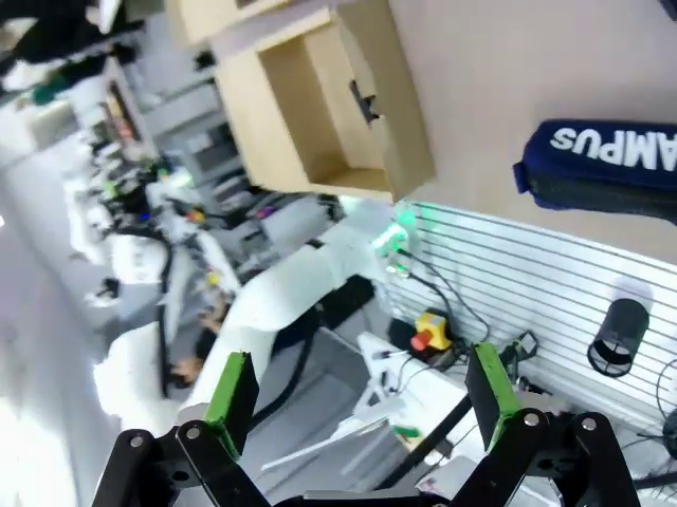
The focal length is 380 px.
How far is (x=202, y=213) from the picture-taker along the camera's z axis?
2189 millimetres

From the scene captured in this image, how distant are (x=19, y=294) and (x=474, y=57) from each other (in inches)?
169.54

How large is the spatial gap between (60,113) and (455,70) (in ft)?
20.839

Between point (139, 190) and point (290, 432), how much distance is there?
11.667 ft

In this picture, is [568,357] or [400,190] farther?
[568,357]

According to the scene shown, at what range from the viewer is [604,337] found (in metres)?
0.458

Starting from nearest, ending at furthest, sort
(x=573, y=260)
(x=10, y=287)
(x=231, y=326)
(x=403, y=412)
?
(x=573, y=260), (x=231, y=326), (x=403, y=412), (x=10, y=287)

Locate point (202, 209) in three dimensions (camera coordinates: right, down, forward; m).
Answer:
(-0.800, -0.306, 2.176)

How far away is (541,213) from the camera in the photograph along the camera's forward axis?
39.9 cm

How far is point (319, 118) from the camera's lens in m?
0.572

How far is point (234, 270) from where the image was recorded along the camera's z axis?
2.440m

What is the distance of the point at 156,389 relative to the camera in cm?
70.4

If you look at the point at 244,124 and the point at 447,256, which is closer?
the point at 244,124

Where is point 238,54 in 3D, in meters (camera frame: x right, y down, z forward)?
(-0.152, -0.317, 0.518)

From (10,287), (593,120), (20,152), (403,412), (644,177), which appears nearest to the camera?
(644,177)

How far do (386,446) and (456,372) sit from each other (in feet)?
8.367

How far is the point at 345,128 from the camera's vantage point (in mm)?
579

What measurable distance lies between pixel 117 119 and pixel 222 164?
765 millimetres

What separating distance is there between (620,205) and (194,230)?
8.163 ft

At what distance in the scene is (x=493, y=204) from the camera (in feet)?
1.474

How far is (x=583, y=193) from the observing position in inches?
10.27

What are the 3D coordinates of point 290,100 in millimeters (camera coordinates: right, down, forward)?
(-70, -238, 536)

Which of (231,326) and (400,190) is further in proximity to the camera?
(231,326)
